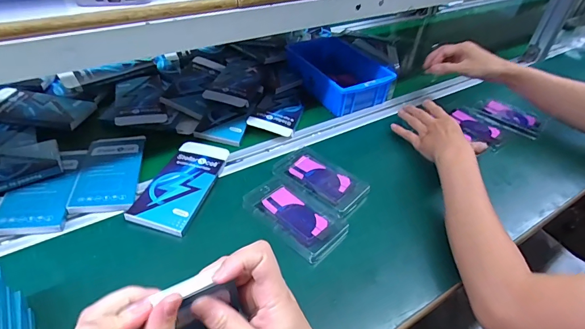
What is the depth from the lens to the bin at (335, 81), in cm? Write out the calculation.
Edge pixels: (289, 44), (383, 102)
Physical size across the view ≈ 22.0 cm
Size in the image = √((383 − 289)² + (102 − 44)²) = 110 px
Focal length ≈ 360 px
Depth = focal length × physical size ÷ size in the image = 360 × 22.0 ÷ 110 = 72.0 cm
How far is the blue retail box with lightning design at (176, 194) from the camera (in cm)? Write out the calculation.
Edge pixels: (204, 143), (151, 228)
Physical size across the view ≈ 14.0 cm
Size in the image = √((204 − 151)² + (228 − 143)²) = 100 px
Depth = focal length × physical size ÷ size in the image = 360 × 14.0 ÷ 100 = 50.4 cm
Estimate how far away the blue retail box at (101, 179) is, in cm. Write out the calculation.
Edge pixels: (68, 212), (144, 136)
Physical size across the view ≈ 15.3 cm
Size in the image = √((144 − 68)² + (212 − 136)²) = 107 px
Depth = focal length × physical size ÷ size in the image = 360 × 15.3 ÷ 107 = 51.5 cm
